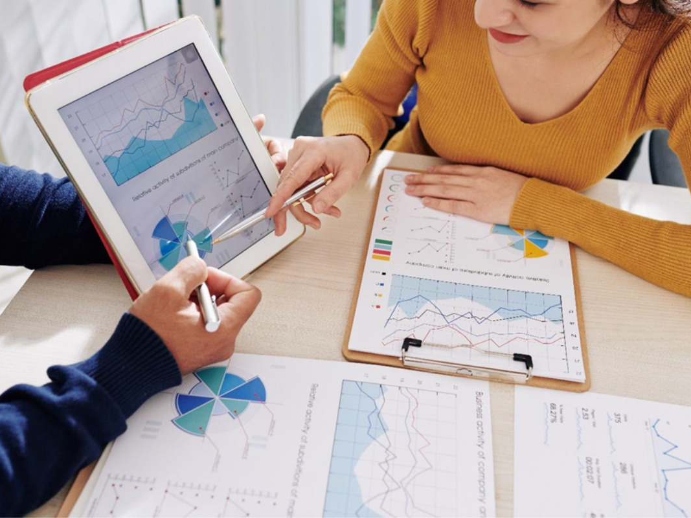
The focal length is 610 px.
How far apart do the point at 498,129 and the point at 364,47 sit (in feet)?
0.89

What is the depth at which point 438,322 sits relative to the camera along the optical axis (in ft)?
2.48

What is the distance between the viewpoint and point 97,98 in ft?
2.19

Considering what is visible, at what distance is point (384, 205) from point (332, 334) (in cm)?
26

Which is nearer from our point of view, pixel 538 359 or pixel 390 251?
pixel 538 359

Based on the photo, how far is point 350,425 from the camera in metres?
0.65

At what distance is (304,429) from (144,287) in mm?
259

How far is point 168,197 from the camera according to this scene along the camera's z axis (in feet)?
2.43

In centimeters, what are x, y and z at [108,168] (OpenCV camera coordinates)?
(-27, -10, 69)

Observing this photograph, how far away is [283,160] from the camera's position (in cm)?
90

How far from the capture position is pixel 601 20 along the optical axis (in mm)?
871

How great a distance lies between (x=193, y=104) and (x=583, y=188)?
2.04 feet

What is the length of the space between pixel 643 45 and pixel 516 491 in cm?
64

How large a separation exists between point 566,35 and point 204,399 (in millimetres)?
642

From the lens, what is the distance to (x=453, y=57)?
0.96 m

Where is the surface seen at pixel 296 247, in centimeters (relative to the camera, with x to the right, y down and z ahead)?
(-7, -2, 86)

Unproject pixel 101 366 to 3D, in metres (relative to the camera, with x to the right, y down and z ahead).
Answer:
(-0.25, 0.11, 0.63)

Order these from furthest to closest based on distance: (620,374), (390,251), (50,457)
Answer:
(390,251) → (620,374) → (50,457)

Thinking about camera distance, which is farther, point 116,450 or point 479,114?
point 479,114

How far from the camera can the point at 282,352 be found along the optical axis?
2.36 ft

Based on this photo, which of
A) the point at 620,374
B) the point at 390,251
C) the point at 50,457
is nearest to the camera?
the point at 50,457

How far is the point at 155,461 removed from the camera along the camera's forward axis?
2.02 feet

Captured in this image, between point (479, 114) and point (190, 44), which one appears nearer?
point (190, 44)
